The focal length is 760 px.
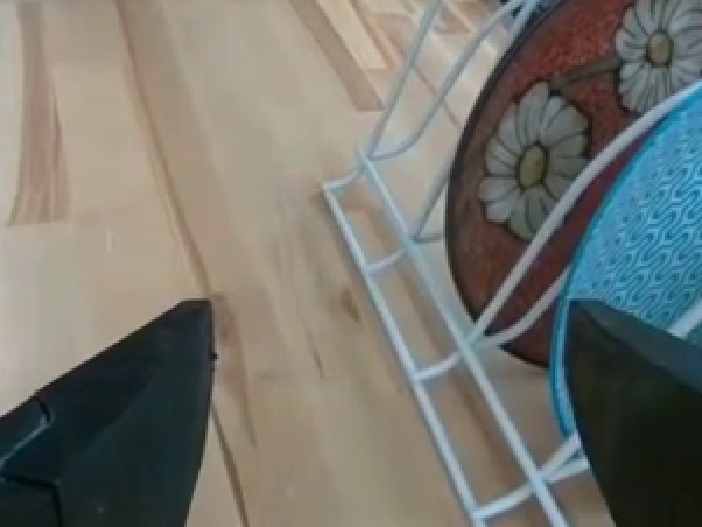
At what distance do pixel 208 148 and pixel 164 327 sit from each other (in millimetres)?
388

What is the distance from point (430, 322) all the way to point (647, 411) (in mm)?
321

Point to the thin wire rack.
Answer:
(413, 292)

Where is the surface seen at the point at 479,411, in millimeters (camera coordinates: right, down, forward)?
(61, 70, 372)

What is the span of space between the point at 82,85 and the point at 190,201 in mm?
129

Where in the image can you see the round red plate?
(591, 138)

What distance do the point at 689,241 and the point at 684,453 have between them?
9.01 inches

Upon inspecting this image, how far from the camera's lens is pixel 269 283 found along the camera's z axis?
40.1cm

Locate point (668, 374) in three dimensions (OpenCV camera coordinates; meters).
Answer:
(0.034, 0.012, 0.082)

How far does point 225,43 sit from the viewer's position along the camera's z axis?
0.558 meters

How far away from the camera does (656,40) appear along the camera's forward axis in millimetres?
336

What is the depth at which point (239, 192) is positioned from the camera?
446 mm

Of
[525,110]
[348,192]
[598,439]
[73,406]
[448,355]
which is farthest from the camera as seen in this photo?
[348,192]

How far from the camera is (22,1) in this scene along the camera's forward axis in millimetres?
544

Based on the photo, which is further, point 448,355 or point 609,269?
point 448,355

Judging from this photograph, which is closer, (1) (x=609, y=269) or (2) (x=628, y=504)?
(2) (x=628, y=504)

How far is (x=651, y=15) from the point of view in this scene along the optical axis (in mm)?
329

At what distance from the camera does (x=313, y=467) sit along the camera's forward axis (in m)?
0.334

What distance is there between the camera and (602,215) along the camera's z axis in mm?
269
